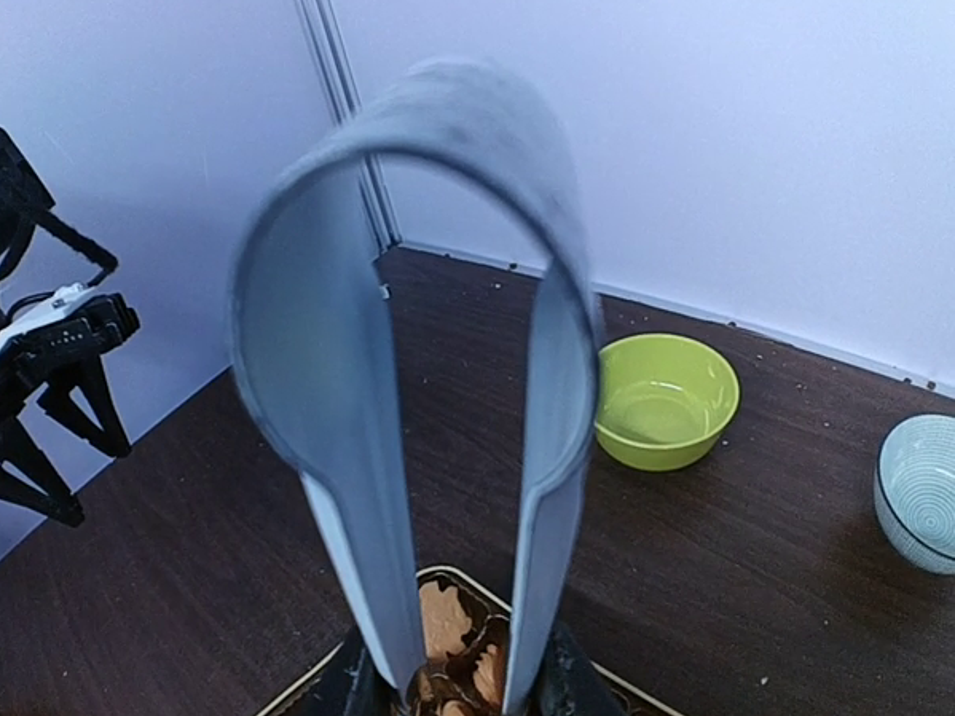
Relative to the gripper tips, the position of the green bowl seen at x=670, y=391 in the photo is higher.
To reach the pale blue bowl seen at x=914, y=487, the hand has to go right.
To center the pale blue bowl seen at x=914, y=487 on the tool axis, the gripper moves 11.8 inches right and 3.7 inches down.
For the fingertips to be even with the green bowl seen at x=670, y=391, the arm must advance 11.2 inches.
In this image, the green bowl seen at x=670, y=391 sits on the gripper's right.
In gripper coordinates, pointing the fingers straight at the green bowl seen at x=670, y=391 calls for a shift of 6.4 inches right and 3.7 inches down.
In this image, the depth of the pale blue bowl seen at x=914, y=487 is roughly 10.1 inches.
